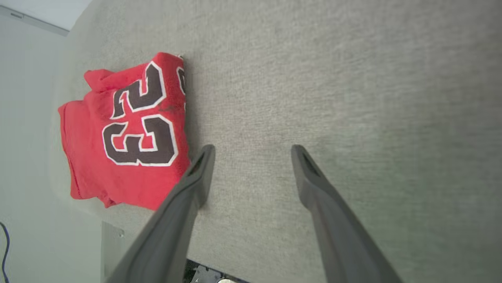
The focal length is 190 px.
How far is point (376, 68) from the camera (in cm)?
10.7
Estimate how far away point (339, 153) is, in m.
0.117
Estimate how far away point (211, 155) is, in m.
0.099
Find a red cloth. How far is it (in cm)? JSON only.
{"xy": [128, 156], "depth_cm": 17.6}
